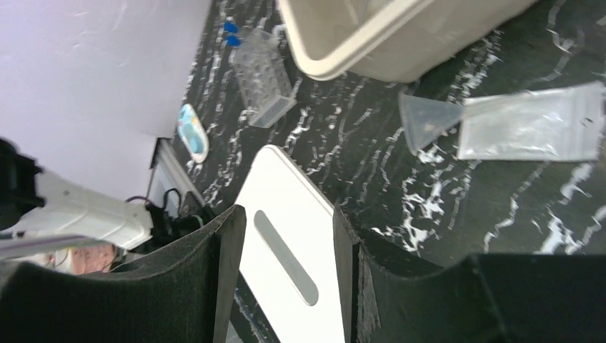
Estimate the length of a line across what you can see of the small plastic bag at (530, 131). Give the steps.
True size ≈ 5.8 cm
Opposite edges: (530, 91), (530, 159)
Size in the image = 159 − 91 = 68 px
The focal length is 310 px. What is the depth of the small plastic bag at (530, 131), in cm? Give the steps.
Depth = focal length × true size ÷ size in the image = 310 × 5.8 ÷ 68 = 26.4 cm
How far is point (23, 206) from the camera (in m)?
0.341
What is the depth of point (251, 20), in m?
0.545
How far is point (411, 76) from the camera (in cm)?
30.8
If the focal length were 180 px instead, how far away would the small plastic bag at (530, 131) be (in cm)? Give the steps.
Depth = focal length × true size ÷ size in the image = 180 × 5.8 ÷ 68 = 15.4 cm
